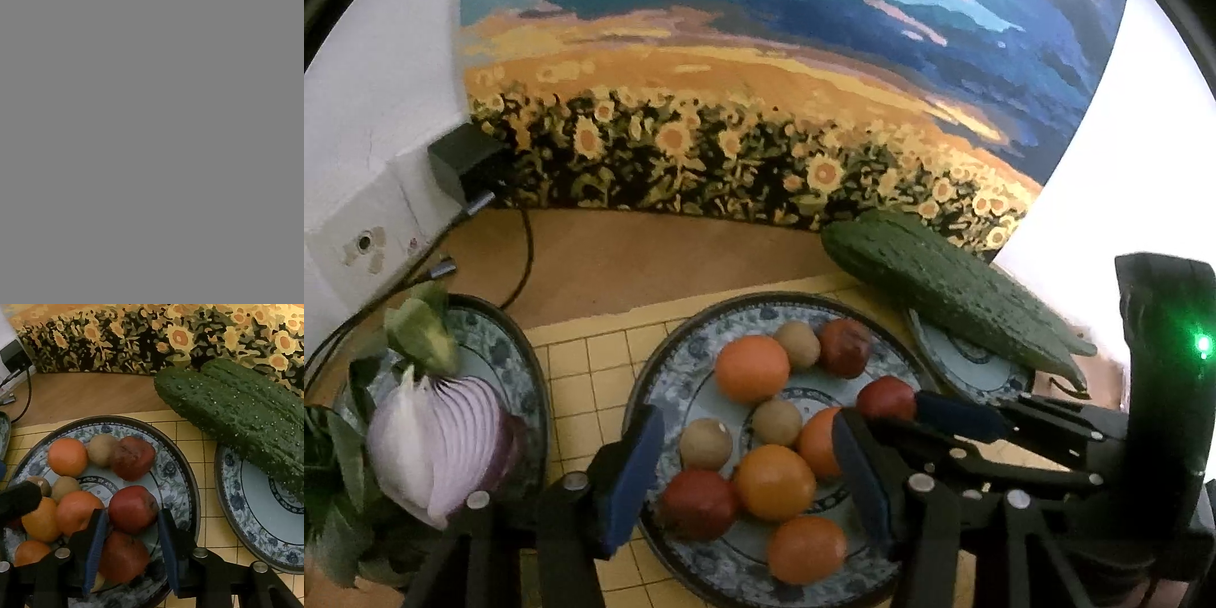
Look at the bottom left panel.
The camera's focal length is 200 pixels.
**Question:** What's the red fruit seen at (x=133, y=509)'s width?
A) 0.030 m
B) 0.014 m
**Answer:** A)

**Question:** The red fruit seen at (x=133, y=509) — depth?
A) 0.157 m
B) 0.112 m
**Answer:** B)

